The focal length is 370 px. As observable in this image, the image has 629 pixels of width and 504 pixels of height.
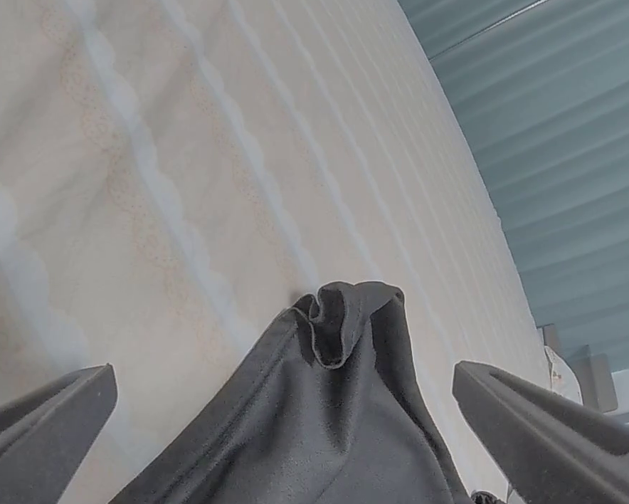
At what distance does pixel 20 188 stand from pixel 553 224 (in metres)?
1.683

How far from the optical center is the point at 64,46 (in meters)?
0.132

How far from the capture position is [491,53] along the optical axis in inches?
47.05

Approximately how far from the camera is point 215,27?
8.95 inches

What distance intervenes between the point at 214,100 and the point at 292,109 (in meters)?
0.088

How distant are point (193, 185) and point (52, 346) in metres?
0.104

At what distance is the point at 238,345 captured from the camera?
18.3cm

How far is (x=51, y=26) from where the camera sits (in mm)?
127

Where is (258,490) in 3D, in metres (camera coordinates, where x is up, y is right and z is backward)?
(-0.105, -0.022, -0.149)

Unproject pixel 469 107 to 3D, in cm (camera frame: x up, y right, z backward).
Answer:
(55.0, 62.3, -132.6)

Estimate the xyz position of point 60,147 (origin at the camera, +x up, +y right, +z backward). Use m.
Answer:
(0.040, -0.105, -0.127)

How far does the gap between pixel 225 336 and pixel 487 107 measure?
1458mm

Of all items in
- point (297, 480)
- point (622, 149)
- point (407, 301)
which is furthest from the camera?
point (622, 149)

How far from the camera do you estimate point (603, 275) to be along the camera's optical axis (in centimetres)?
138.0

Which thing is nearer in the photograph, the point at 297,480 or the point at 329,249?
the point at 297,480

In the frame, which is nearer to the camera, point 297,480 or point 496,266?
point 297,480

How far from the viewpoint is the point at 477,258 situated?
68.6 cm

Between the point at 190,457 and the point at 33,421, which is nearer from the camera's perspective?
the point at 33,421

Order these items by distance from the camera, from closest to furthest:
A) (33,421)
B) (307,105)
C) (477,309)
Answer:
(33,421) → (307,105) → (477,309)

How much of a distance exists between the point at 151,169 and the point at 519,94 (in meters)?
1.474

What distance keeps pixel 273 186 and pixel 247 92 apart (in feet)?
0.235

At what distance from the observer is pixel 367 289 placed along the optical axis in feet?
0.696

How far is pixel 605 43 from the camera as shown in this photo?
0.999 metres
